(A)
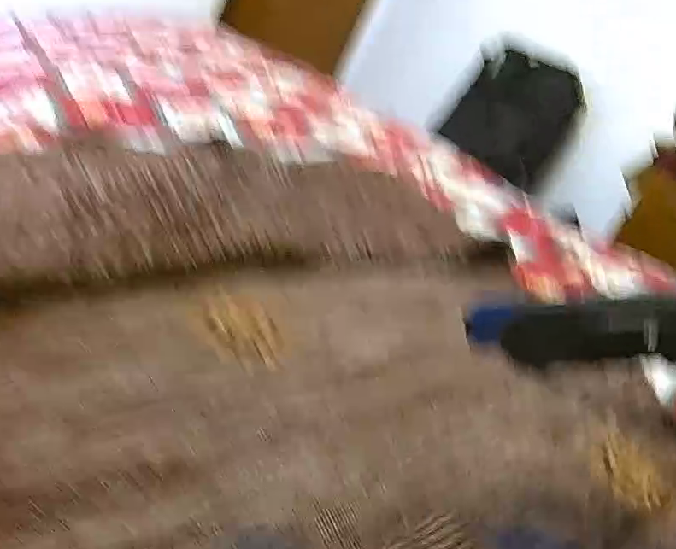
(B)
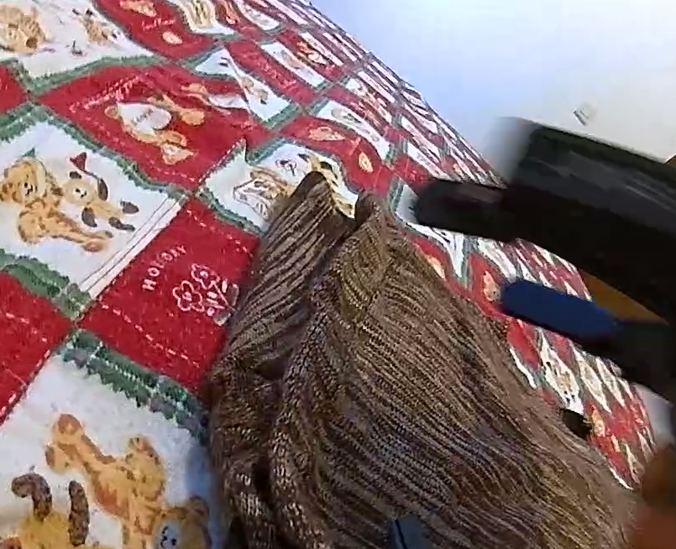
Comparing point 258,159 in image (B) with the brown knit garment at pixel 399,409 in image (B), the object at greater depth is point 258,159 in image (B).
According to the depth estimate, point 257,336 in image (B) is 5.6 in from the camera.
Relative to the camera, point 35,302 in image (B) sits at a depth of 4.4 in.
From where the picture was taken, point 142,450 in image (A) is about 6.3 in away.
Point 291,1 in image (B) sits 35.7 in from the camera.
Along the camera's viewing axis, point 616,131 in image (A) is 68.5 in out.
